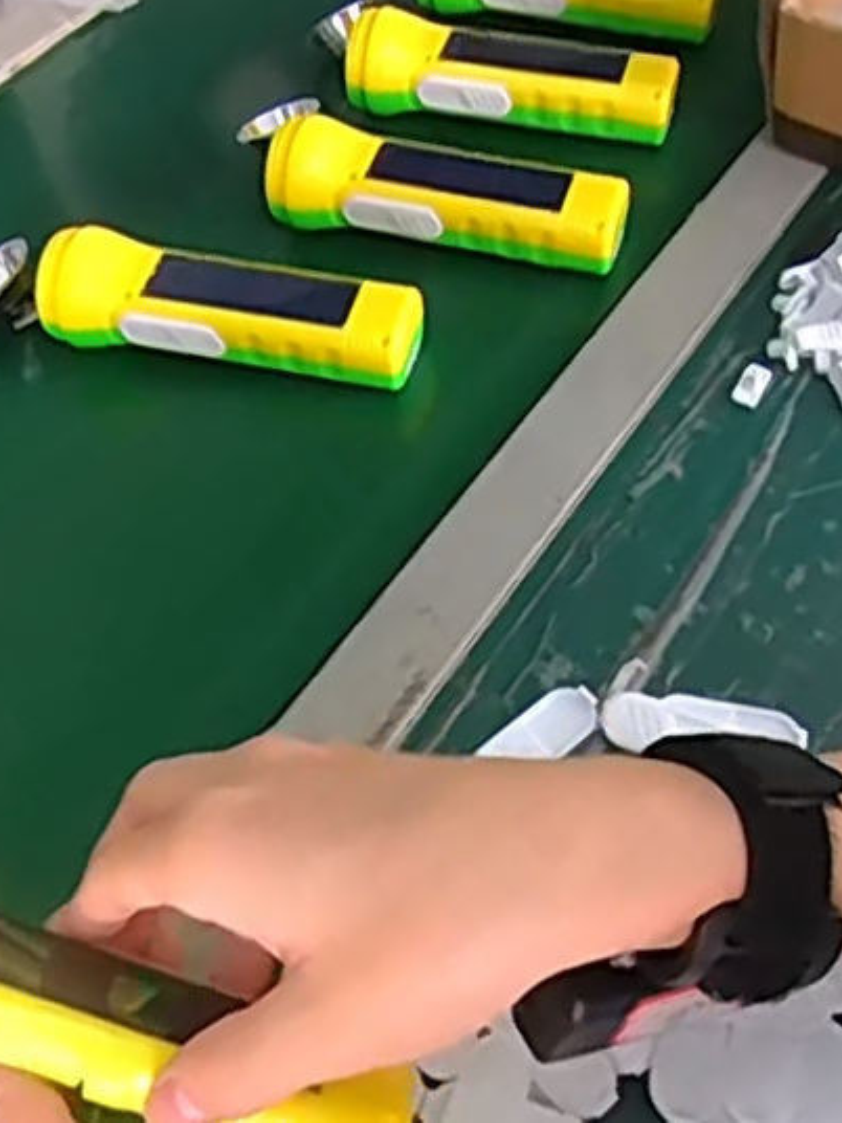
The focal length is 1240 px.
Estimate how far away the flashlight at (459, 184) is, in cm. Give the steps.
Edges: (239, 141), (623, 240)
True size ≈ 18.5 cm
Apparent size = √((623 − 239)² + (240 − 141)²) = 397 px
Depth = focal length × true size ÷ apparent size = 1240 × 18.5 ÷ 397 = 57.8 cm
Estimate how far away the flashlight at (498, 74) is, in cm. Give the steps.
Edges: (317, 32), (678, 91)
True size ≈ 18.7 cm
Apparent size = √((678 − 317)² + (91 − 32)²) = 366 px
Depth = focal length × true size ÷ apparent size = 1240 × 18.7 ÷ 366 = 63.4 cm
